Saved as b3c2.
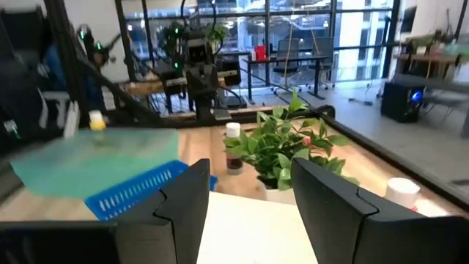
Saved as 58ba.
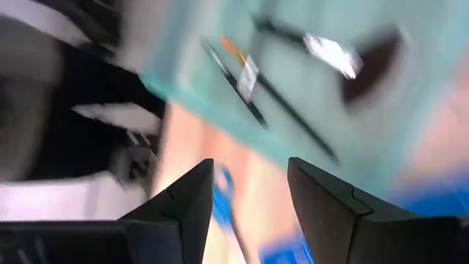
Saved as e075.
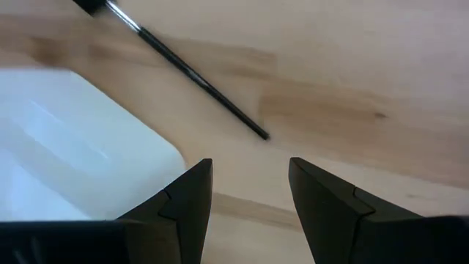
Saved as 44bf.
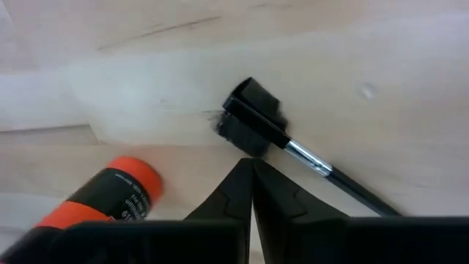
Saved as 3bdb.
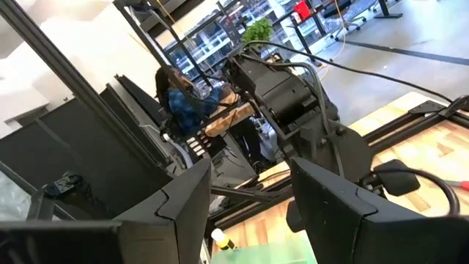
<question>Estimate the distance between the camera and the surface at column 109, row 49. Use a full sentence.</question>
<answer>The camera is separated from the surface at column 109, row 49 by 3656 millimetres.</answer>
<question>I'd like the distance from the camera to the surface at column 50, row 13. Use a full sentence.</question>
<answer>In this image, the depth of the surface at column 50, row 13 is roughly 3419 millimetres.</answer>
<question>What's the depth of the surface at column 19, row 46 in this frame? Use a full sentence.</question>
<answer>The range from the camera to the surface at column 19, row 46 is 3461 millimetres.</answer>
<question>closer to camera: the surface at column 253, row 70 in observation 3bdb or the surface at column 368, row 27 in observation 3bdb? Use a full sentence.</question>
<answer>Between the surface at column 253, row 70 in observation 3bdb and the surface at column 368, row 27 in observation 3bdb, the one more in the foreground is the surface at column 253, row 70 in observation 3bdb.</answer>
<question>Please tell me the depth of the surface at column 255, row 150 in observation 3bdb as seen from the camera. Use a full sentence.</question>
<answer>The photo places the surface at column 255, row 150 in observation 3bdb at a depth of 2075 millimetres.</answer>
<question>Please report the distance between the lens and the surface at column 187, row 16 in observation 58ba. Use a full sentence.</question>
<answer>Measured from the camera, the surface at column 187, row 16 in observation 58ba is 277 millimetres away.</answer>
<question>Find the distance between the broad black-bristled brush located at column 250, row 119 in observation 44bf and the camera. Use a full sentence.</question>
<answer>The distance from the camera to the broad black-bristled brush located at column 250, row 119 in observation 44bf is 95 millimetres.</answer>
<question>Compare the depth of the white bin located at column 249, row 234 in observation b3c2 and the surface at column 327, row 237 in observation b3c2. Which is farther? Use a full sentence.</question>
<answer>Ranking the white bin located at column 249, row 234 in observation b3c2 and the surface at column 327, row 237 in observation b3c2 by depth, the farther comes out as the white bin located at column 249, row 234 in observation b3c2.</answer>
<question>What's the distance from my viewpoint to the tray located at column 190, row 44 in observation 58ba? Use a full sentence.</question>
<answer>From the lens, the tray located at column 190, row 44 in observation 58ba is about 296 millimetres away.</answer>
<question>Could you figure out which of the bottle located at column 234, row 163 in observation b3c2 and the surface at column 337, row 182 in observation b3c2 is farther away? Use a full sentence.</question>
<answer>Given the bottle located at column 234, row 163 in observation b3c2 and the surface at column 337, row 182 in observation b3c2, the farther one from the lens is the bottle located at column 234, row 163 in observation b3c2.</answer>
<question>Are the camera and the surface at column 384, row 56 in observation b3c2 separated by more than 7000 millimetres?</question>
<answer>no</answer>
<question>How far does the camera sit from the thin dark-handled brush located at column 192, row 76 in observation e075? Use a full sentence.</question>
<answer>The photo places the thin dark-handled brush located at column 192, row 76 in observation e075 at a depth of 149 millimetres.</answer>
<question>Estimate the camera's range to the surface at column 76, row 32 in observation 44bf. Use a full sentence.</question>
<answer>The surface at column 76, row 32 in observation 44bf sits 101 millimetres from the camera.</answer>
